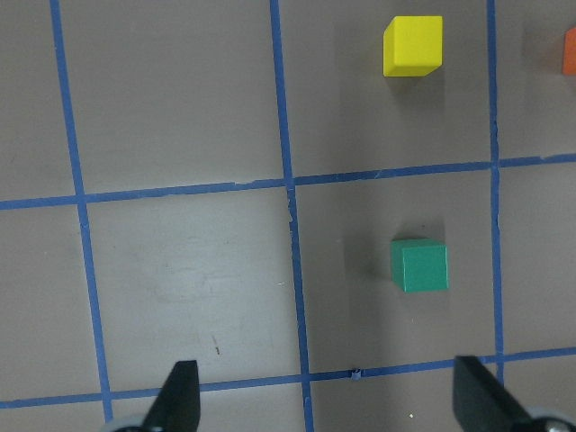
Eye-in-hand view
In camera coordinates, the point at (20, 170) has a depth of 47 cm.
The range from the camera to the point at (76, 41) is 46 cm.
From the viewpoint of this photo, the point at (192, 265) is 49 cm away.
